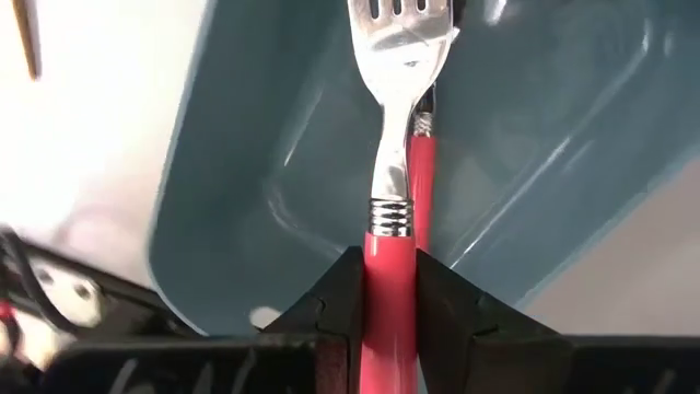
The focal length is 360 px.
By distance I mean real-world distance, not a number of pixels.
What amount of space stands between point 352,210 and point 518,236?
0.274ft

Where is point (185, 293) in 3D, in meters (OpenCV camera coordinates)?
(-0.070, 0.039, 0.148)

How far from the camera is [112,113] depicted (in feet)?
0.665

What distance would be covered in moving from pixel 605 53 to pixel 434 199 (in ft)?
0.303

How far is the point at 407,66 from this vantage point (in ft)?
0.281

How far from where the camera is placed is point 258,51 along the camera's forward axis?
120 mm

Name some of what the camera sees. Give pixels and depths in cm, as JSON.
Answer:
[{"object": "red-handled fork", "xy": [391, 219], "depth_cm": 8.5}]

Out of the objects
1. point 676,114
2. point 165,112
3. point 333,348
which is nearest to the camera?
point 333,348

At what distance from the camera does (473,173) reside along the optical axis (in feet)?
0.561

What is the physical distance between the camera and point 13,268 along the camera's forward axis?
0.255m

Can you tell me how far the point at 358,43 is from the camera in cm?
8.9

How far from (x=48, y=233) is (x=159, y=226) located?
20.0cm

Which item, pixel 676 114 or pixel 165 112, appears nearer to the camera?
pixel 676 114

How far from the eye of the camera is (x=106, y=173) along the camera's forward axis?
0.729 feet

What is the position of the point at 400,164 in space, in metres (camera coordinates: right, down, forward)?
(0.012, -0.009, 0.087)

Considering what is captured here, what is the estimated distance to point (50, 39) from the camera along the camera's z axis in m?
0.190

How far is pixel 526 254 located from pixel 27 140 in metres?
0.297

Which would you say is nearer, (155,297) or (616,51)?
(616,51)
